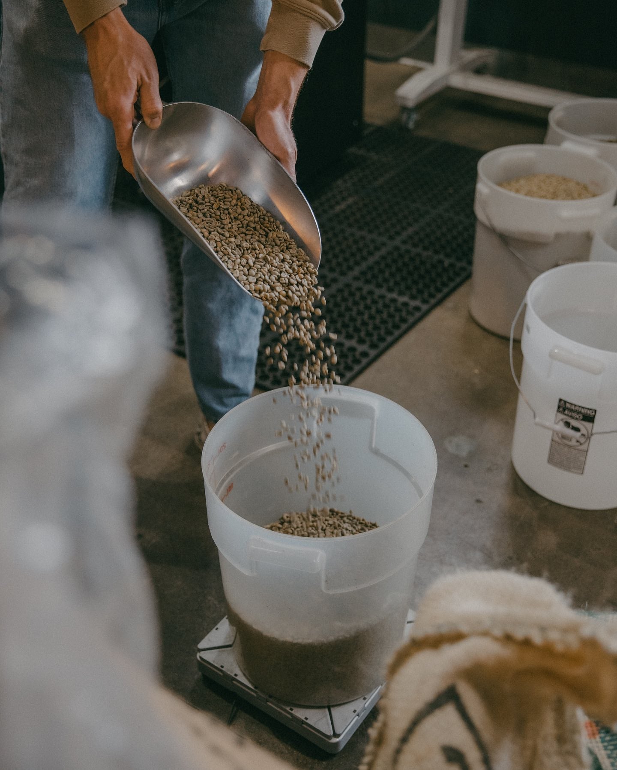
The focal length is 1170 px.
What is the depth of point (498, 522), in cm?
221.0
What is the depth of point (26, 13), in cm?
185.7
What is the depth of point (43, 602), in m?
0.896
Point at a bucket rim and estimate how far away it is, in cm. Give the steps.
Position in the image: (325, 539)
Edge pixels: (203, 475), (436, 468)
Apparent size = sqrt((436 - 203)**2 + (475 - 468)**2) = 233 px
Actual size ~ 33.6 cm
Depth = focal length * actual size / apparent size = 1170 * 33.6 / 233 = 168.7 cm
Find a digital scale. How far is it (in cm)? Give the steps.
Position in the image: (289, 714)
Edge pixels: (197, 654), (358, 725)
Apparent size = sqrt((358 - 197)**2 + (725 - 654)**2) = 176 px
Actual size ~ 27.9 cm
Depth = focal length * actual size / apparent size = 1170 * 27.9 / 176 = 185.5 cm
